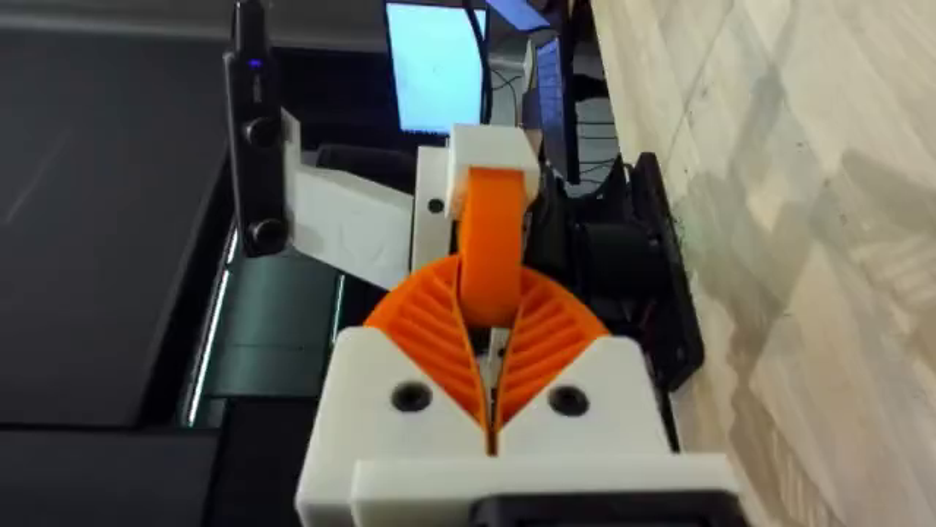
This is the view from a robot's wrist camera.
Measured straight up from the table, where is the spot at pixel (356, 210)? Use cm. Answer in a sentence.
Measured up from the table, the spot at pixel (356, 210) is at 23.1 cm.

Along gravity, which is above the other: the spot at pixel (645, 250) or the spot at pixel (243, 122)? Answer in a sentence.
Of the spot at pixel (645, 250) and the spot at pixel (243, 122), the spot at pixel (243, 122) is higher.

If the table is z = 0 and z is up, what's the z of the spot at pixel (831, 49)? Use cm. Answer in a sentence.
Measured up from the table, the spot at pixel (831, 49) is at 0.0 cm.

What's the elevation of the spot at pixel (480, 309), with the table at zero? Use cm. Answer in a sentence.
Relative to the table, the height of the spot at pixel (480, 309) is 16.7 cm.

